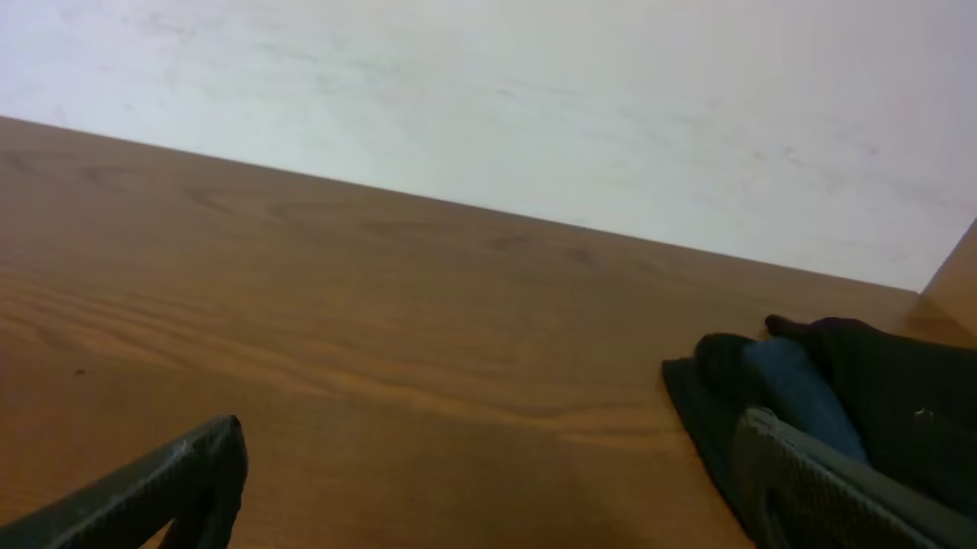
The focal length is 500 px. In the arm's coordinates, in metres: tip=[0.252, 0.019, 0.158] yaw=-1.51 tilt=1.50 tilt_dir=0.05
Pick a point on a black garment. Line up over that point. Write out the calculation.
Black garment: at (901, 380)
Spot straight below the gripper: below the picture
Gap right in the picture ≈ 0.337 m
Gap up in the picture ≈ 0.222 m
Picture right, in the arm's axes = (cos(yaw), sin(yaw)) = (cos(-1.51), sin(-1.51)) = (0.061, -0.998)
Picture up, in the arm's axes = (-sin(yaw), cos(yaw)) = (0.998, 0.061)
Move = gap right * picture right + gap up * picture up = 0.337 * (0.061, -0.998) + 0.222 * (0.998, 0.061) = (0.242, -0.323) m
Target = tip + move = (0.252, 0.019) + (0.242, -0.323) = (0.494, -0.304) m
Length of the move = sqrt(0.242^2 + (-0.323)^2) = 0.404 m
Lined up to begin with (within 0.02 m)? 0.404 >= 0.02, so no
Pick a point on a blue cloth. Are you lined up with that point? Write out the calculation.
Blue cloth: at (805, 404)
Spot straight below the gripper: below the picture
Gap right in the picture ≈ 0.250 m
Gap up in the picture ≈ 0.196 m
Picture right, in the arm's axes = (cos(yaw), sin(yaw)) = (cos(-1.51), sin(-1.51)) = (0.061, -0.998)
Picture up, in the arm's axes = (-sin(yaw), cos(yaw)) = (0.998, 0.061)
Move = gap right * picture right + gap up * picture up = 0.250 * (0.061, -0.998) + 0.196 * (0.998, 0.061) = (0.211, -0.238) m
Target = tip + move = (0.252, 0.019) + (0.211, -0.238) = (0.463, -0.219) m
Length of the move = sqrt(0.211^2 + (-0.238)^2) = 0.318 m
Lined up (within 0.02 m)? 0.318 >= 0.02, so no
